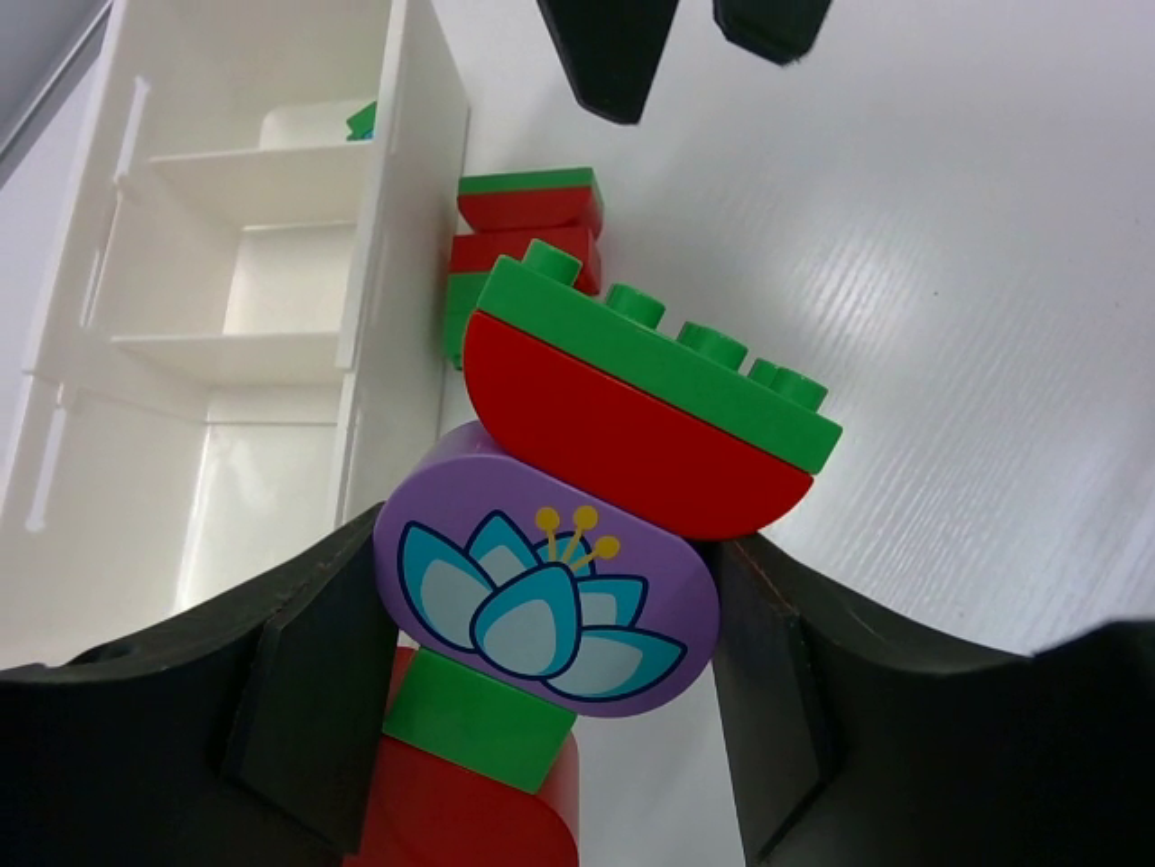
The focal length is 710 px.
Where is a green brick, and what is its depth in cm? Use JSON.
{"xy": [459, 714], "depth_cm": 13.0}
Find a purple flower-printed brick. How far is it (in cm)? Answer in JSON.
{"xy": [511, 573], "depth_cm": 12.1}
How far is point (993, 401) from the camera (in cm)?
28.6
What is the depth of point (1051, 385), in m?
0.283
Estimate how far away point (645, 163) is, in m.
0.343
